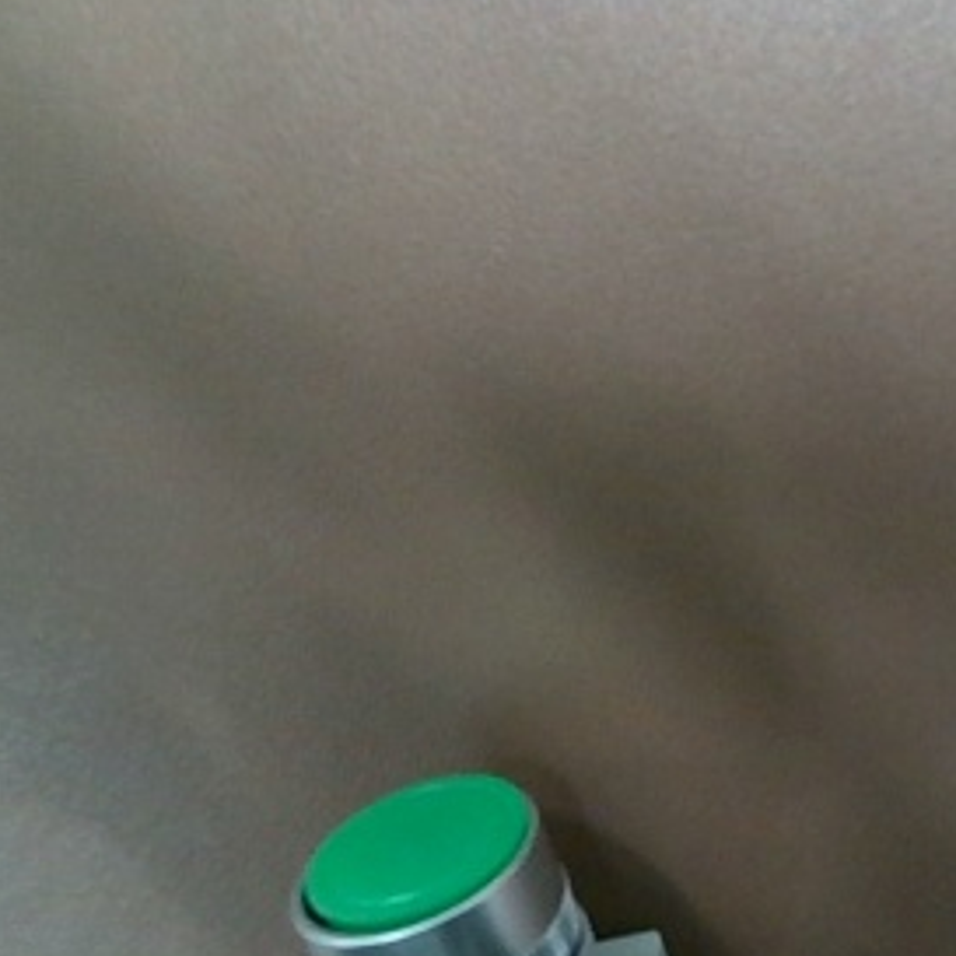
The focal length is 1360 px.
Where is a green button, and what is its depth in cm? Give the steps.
Pixel: (425, 849)
Edges: (308, 908), (527, 799)
Apparent size = sqrt((527 - 308)^2 + (908 - 799)^2) = 245 px
Real size: about 2.4 cm
Distance from the camera = focal length * real size / apparent size = 1360 * 2.4 / 245 = 13.3 cm
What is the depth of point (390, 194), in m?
0.136
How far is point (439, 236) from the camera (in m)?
0.137
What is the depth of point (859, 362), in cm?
13.5
